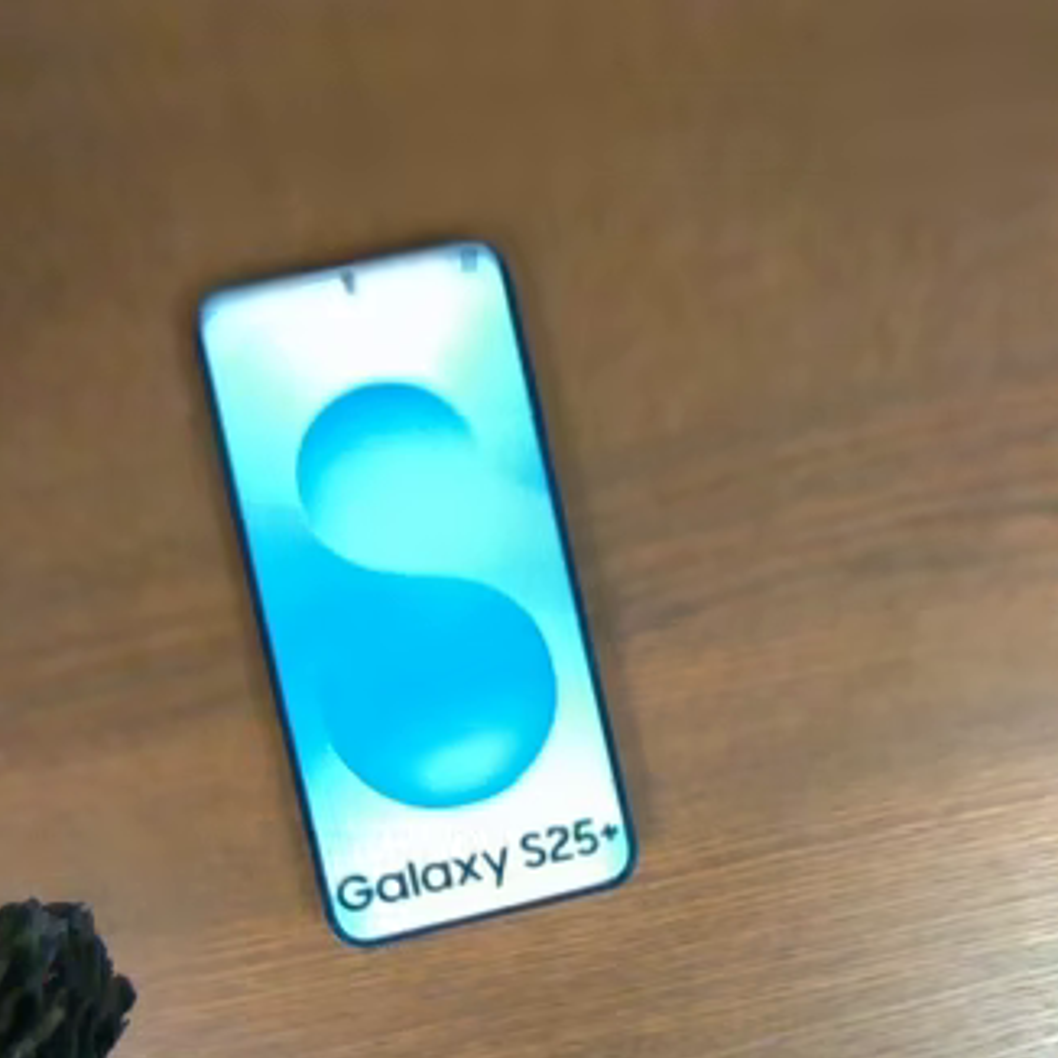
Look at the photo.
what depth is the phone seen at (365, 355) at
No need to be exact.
about 0.25 m
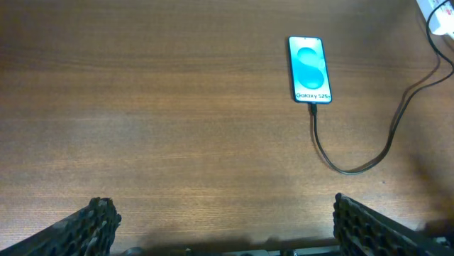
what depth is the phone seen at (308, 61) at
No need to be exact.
about 0.48 m
